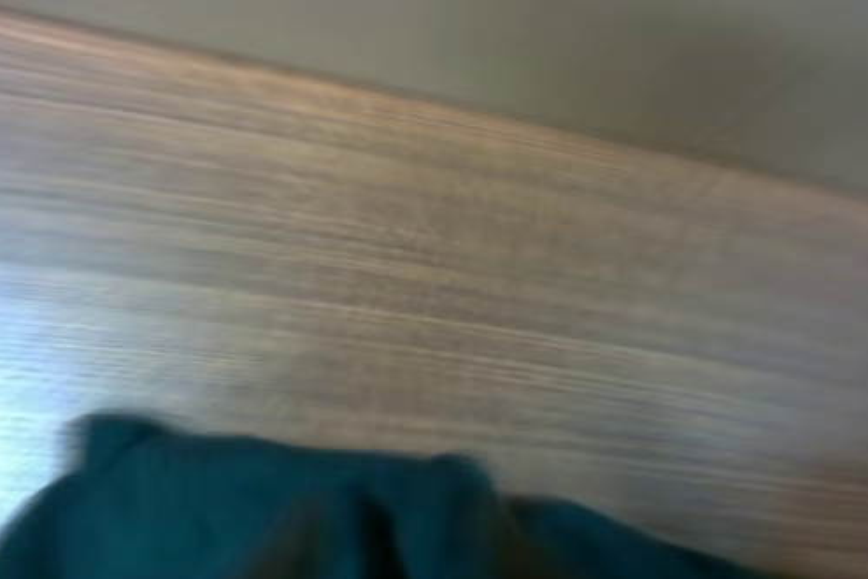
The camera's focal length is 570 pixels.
Check whether the cloth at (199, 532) sits less than 20 centimetres away from the jaw tips. Answer: yes
